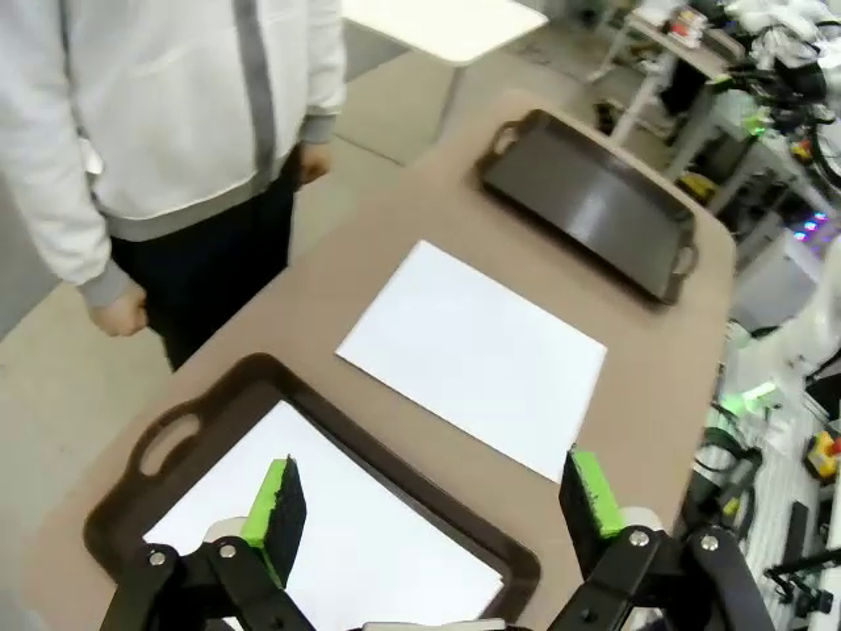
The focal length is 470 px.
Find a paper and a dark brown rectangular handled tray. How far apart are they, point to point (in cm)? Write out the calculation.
Paper: at (444, 335), depth ≈ 58.0 cm
Dark brown rectangular handled tray: at (258, 381), depth ≈ 49.1 cm
Gap across the image ≈ 21.1 cm
Depth gap = 58.0 − 49.1 = 8.9 cm
Total distance = √(gap across the image² + depth gap²) = √(21.1² + 8.9²) = 22.9 cm
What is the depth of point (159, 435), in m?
0.43
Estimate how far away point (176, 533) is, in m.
0.39
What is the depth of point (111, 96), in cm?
35.3
